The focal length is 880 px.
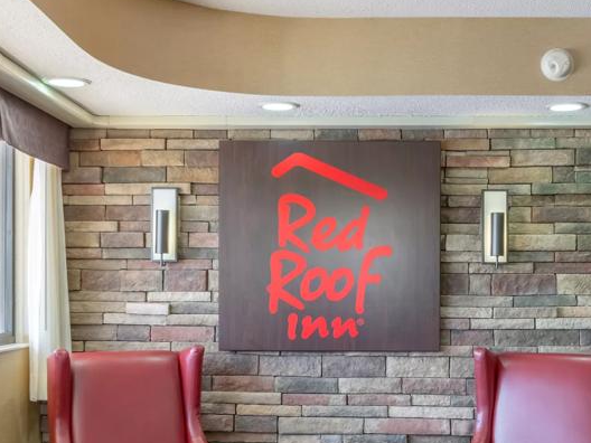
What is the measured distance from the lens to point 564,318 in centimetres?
407

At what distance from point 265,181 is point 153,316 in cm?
83

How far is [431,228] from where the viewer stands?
13.4 ft

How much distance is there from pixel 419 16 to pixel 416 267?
1.15 metres

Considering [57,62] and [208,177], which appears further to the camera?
[208,177]

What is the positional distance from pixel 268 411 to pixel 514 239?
1420 millimetres

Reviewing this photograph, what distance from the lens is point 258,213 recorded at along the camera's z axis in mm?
4151

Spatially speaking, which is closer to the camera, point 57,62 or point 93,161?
point 57,62

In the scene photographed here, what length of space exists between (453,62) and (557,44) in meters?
0.44

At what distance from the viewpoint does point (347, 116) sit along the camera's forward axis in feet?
13.5

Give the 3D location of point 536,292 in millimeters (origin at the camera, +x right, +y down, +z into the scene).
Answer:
(1141, 335, 4088)

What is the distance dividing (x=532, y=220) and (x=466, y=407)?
0.94 meters

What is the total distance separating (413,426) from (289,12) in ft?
6.38

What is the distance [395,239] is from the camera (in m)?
4.09

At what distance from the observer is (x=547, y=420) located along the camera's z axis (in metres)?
3.70

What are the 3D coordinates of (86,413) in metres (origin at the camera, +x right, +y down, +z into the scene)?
(-0.88, 0.81, 3.69)

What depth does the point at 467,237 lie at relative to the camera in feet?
13.5

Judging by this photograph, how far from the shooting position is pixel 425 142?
4098mm

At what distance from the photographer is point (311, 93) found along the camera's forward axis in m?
3.72

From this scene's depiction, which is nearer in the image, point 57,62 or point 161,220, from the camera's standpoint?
point 57,62

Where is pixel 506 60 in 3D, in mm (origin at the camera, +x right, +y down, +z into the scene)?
(878, -667, 3651)
